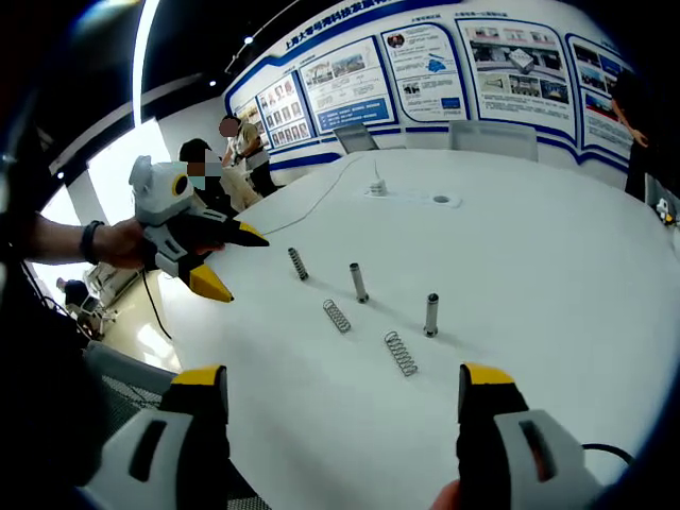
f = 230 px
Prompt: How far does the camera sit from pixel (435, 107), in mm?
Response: around 1601 mm

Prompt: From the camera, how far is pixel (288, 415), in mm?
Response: around 187 mm

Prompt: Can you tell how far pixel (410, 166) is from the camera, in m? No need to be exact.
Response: around 0.74 m

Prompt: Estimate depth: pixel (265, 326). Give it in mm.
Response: around 299 mm

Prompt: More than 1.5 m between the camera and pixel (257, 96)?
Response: yep

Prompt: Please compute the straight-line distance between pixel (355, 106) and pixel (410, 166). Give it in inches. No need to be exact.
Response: around 77 in

